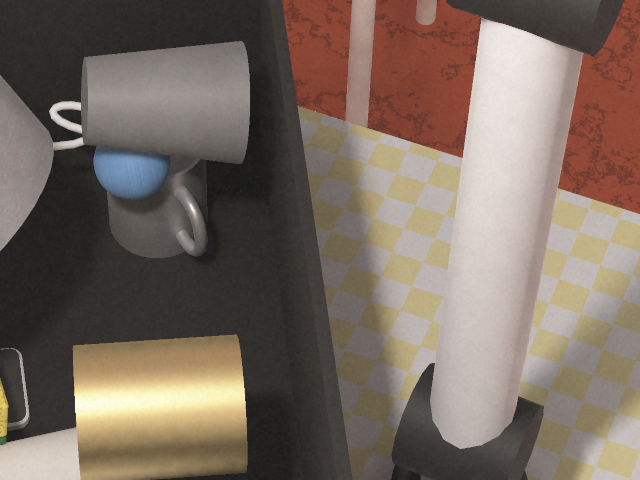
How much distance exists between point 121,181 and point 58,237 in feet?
0.49

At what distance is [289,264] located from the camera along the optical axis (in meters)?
1.50

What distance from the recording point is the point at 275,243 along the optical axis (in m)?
1.62

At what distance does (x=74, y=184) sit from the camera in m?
1.68

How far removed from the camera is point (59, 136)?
1690 millimetres

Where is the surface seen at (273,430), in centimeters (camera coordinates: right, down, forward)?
(-3.4, 14.1, 153.4)

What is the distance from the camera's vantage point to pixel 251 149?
1.71m

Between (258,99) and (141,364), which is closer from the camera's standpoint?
(141,364)

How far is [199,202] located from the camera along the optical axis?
161.1cm

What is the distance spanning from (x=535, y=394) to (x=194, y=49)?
368 millimetres

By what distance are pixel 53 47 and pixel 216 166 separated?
6.86 inches

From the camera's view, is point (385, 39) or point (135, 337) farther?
point (385, 39)

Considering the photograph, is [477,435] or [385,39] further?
[385,39]

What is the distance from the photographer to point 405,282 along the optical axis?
1629 millimetres

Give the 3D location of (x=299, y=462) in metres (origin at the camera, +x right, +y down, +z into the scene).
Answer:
(-0.015, 0.163, 1.517)

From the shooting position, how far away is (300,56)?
113.95 inches

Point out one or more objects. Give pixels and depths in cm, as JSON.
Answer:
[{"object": "mug", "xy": [160, 408], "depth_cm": 132.7}]

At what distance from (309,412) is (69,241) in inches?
12.45
